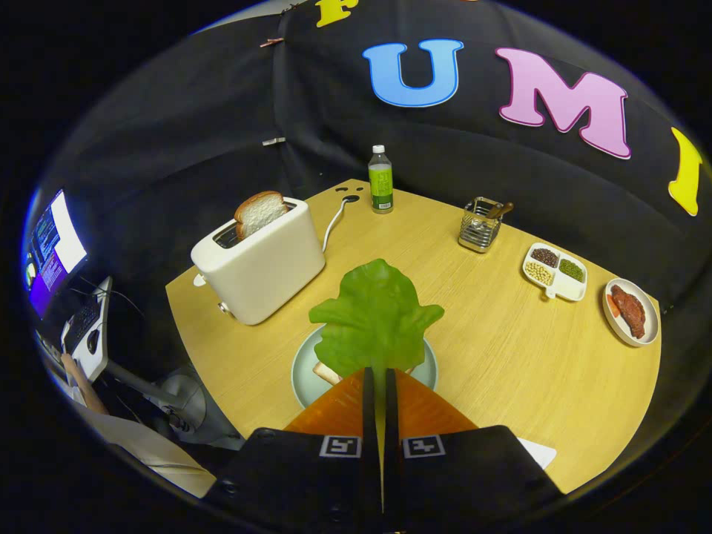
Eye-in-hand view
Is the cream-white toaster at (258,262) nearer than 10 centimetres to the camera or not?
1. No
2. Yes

1

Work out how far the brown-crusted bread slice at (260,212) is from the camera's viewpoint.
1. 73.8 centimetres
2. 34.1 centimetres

2

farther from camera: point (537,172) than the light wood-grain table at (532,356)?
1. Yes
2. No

1

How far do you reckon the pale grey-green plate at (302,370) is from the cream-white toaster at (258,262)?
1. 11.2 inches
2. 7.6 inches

2

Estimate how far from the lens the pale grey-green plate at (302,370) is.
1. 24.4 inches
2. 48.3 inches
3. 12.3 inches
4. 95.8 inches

3

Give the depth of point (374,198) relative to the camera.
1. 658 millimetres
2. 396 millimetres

1

